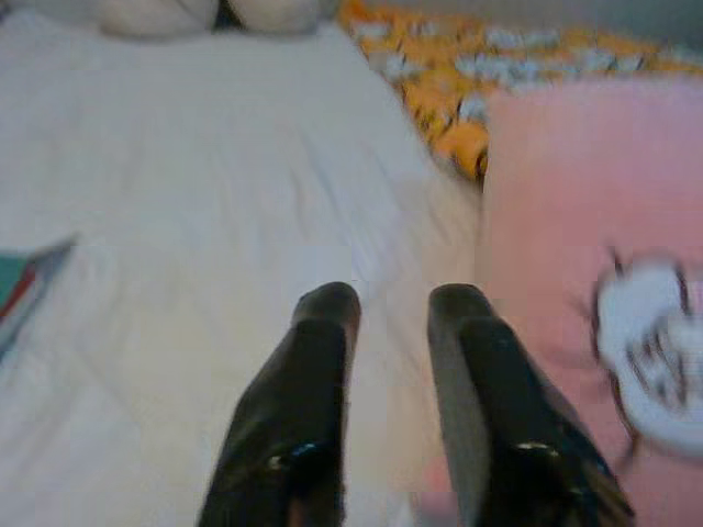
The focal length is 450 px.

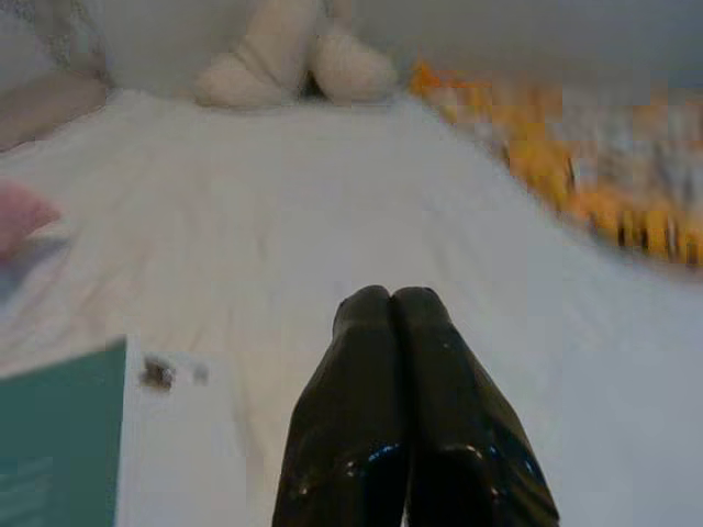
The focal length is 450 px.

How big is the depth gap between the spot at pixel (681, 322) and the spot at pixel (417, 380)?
328 millimeters
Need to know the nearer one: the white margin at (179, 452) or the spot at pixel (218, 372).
The white margin at (179, 452)
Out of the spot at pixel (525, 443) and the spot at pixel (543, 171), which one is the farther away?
The spot at pixel (543, 171)
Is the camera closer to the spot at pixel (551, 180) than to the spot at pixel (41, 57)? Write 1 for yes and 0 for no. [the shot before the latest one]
1
